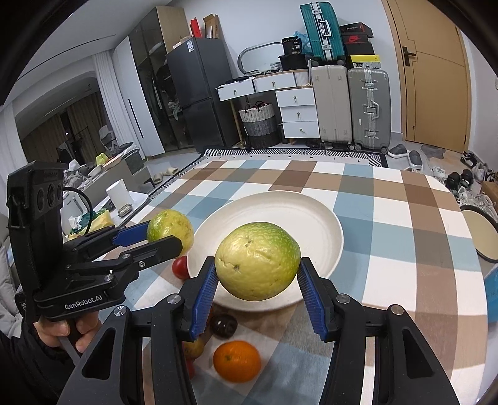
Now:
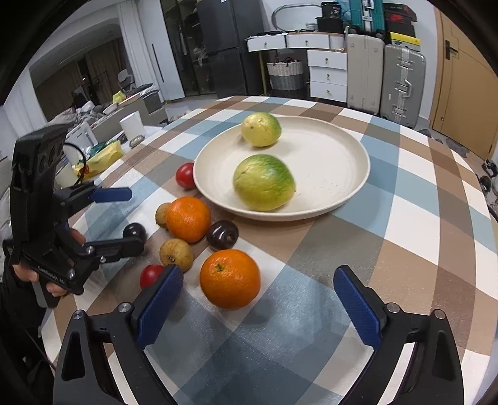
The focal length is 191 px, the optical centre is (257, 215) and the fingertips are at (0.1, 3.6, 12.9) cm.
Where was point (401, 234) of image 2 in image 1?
[378, 293]
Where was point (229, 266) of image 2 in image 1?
[235, 355]
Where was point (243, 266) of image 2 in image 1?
[245, 354]
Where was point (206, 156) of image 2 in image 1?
[198, 244]
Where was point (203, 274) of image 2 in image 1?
[216, 362]
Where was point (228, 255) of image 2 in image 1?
[232, 347]
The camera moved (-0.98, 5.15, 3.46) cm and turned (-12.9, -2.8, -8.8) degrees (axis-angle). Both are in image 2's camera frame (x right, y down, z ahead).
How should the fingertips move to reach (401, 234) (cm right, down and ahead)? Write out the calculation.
Match in image 1: (378, 293)
Lens distortion: too large to triangulate
Depth by eye ≈ 15.4 cm
Right of the camera ≈ 14.7 cm
Down from the camera ≈ 1.9 cm
From the fingertips = (right, down, depth) − fingertips = (14.7, 1.9, 15.4) − (0.1, 3.6, 12.9) = (14.6, -1.7, 2.5) cm
Between the fingers? no
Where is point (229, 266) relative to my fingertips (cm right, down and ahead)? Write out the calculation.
Match in image 1: (235, 355)
Lens distortion: too large to triangulate
Depth by eye ≈ 12.4 cm
Right of the camera = (x − centre x) × depth / focal length = (229 − 257) × 12.4 / 191 = -1.8 cm
Down from the camera = (y − centre y) × depth / focal length = (266 − 215) × 12.4 / 191 = 3.3 cm
From the fingertips = (right, down, depth) − fingertips = (-1.8, 3.3, 12.4) − (0.1, 3.6, 12.9) = (-1.9, -0.3, -0.5) cm
Between the fingers? maybe
